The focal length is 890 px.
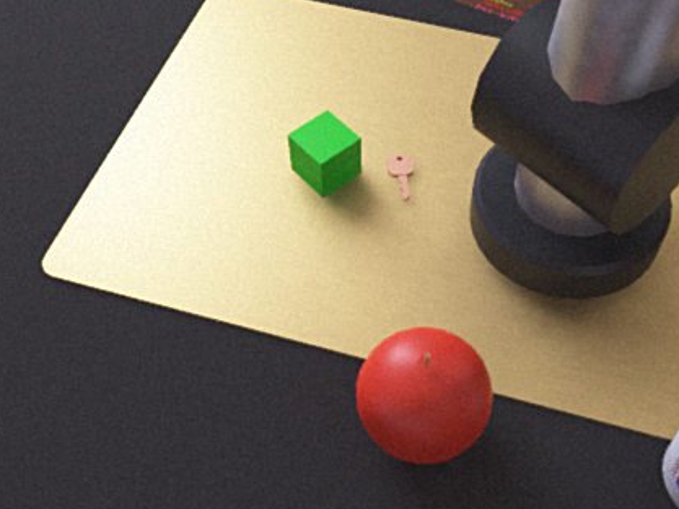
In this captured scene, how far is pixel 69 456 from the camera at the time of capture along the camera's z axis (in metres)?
0.53

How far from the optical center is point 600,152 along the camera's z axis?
1.552ft

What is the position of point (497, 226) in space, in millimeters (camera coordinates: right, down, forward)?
(101, -18, 566)

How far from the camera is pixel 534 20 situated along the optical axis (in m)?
0.50

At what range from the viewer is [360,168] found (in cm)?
63.7

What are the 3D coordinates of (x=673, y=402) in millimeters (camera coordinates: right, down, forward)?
(202, 89, 528)

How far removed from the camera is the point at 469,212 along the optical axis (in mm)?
611

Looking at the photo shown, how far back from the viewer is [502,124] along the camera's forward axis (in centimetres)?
51.7

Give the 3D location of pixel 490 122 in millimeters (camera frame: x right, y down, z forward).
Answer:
(90, -78, 523)

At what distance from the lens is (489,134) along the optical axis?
0.54 meters

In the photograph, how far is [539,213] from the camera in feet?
1.83

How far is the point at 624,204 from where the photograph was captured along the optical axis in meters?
0.49
